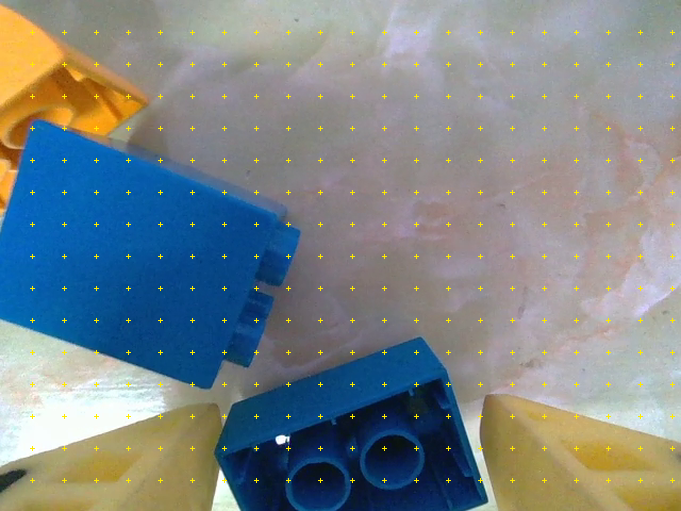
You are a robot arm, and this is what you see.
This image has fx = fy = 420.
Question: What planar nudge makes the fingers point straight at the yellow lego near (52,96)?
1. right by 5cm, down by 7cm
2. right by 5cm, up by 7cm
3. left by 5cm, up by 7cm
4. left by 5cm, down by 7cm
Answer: 3

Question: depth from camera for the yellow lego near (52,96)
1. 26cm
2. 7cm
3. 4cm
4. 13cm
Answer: 2

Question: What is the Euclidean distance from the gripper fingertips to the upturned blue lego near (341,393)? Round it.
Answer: 1cm

